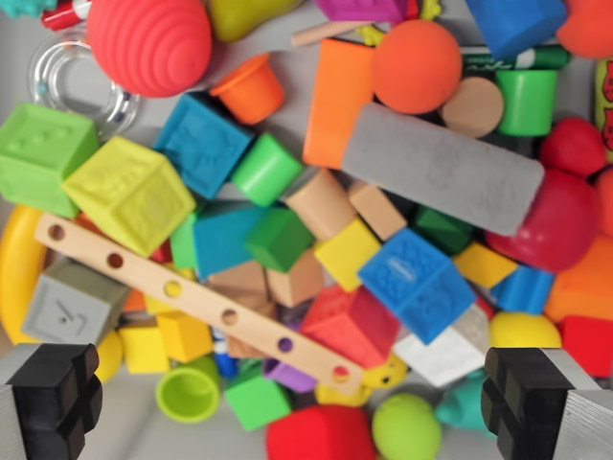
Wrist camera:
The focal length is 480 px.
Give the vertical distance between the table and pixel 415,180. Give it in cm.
3.6 centimeters.

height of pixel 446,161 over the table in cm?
3.8 centimeters.

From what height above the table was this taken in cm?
37.3 centimeters.

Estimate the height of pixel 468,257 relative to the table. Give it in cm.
0.0 centimeters.

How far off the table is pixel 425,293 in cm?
5.5 centimeters.

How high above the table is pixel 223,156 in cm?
2.9 centimeters.

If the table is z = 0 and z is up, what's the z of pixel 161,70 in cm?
5.4 centimeters.

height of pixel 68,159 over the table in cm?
5.0 centimeters.

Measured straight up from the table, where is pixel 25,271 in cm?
2.1 centimeters.

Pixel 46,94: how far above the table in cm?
0.0 centimeters.

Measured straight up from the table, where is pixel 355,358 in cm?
2.6 centimeters.

